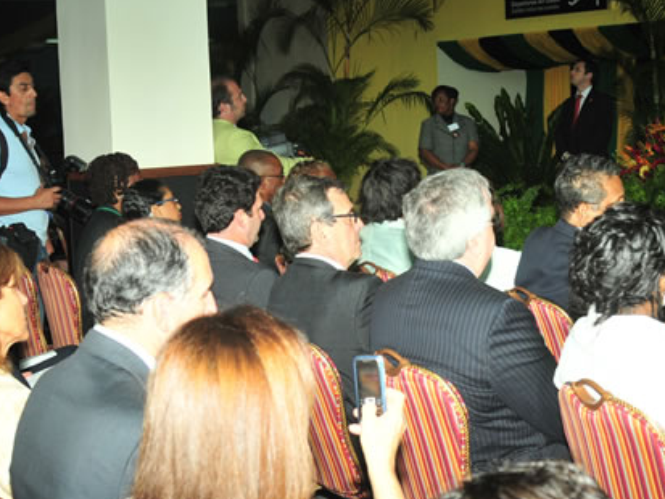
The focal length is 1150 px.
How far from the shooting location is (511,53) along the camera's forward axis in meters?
13.5

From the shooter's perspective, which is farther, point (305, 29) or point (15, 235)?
point (305, 29)

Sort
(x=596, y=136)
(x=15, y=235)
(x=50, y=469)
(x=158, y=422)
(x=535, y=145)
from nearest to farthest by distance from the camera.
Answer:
(x=158, y=422)
(x=50, y=469)
(x=15, y=235)
(x=596, y=136)
(x=535, y=145)

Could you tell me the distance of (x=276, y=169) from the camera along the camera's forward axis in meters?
6.26

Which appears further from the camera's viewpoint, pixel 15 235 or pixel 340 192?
pixel 15 235

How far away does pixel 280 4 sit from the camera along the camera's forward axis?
49.3 feet

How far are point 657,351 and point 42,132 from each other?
624 inches

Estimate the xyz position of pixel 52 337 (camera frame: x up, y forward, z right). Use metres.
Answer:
(-0.42, 5.50, -1.32)

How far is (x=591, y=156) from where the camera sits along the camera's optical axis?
189 inches

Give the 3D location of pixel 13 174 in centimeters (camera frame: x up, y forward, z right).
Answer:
(36, 569, -154)

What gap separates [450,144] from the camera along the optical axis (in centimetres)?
1079

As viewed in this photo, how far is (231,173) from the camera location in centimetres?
461

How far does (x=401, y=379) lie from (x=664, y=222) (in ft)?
2.62

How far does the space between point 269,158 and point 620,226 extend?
3562 mm

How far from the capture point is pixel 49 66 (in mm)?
17637

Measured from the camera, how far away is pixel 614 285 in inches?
113

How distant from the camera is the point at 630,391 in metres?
2.73

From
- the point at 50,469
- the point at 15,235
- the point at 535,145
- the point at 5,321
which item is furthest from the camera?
the point at 535,145

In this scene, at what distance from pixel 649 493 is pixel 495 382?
2.16 ft

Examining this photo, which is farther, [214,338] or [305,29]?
[305,29]

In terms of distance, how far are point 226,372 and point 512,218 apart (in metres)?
7.71

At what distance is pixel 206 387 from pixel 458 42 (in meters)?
12.7

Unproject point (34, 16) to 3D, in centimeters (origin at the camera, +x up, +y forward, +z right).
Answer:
(328, 1666, -420)
